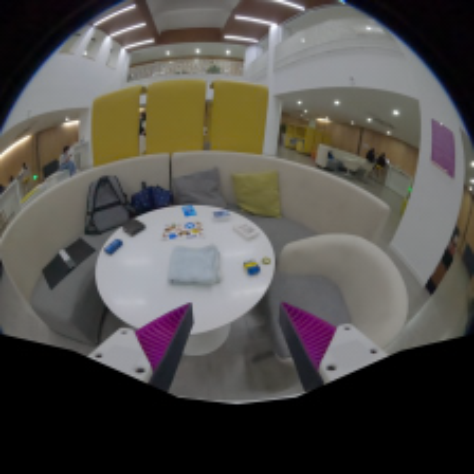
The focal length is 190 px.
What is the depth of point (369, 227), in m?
1.084
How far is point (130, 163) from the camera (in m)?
1.345
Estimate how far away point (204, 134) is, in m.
1.643
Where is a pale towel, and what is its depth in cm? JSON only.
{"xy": [187, 265], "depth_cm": 68.4}
